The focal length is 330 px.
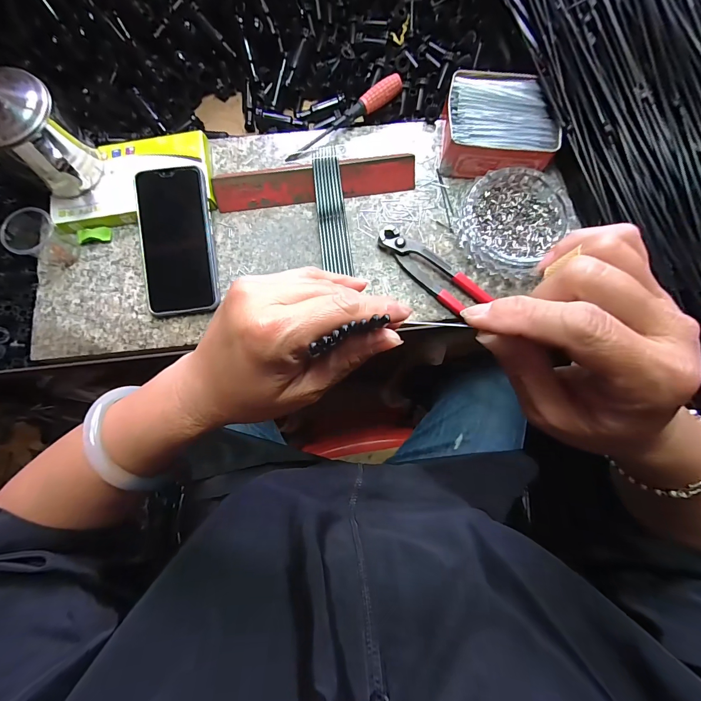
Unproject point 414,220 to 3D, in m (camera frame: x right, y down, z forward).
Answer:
(0.076, -0.153, 0.391)

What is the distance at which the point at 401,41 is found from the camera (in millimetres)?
427

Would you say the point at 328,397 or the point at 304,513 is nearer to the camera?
the point at 304,513

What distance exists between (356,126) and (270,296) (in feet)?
1.229

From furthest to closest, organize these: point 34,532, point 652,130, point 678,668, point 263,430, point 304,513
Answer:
point 263,430
point 652,130
point 304,513
point 34,532
point 678,668

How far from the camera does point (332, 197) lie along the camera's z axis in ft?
1.208

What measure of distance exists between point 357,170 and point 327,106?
0.399 ft

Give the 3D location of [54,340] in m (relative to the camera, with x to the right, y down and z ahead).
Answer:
(-0.324, -0.011, 0.363)

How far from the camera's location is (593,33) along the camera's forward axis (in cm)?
34.0

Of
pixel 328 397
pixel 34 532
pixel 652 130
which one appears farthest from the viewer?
pixel 328 397

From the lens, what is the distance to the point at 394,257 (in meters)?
0.380

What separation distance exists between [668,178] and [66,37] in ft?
2.371

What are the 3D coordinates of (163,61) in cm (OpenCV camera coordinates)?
(-23.7, -36.5, 41.9)

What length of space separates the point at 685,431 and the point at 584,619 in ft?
0.435

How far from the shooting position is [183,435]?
0.181 m

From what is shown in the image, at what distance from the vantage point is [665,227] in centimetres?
32.0

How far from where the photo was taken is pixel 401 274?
14.86 inches

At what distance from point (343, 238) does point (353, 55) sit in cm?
23.6

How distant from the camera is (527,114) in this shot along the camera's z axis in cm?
37.0

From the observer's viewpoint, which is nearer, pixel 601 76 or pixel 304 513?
pixel 304 513

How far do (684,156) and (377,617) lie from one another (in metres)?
0.478

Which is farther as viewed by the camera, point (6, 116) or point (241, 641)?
point (6, 116)

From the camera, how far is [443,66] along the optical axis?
0.405 m
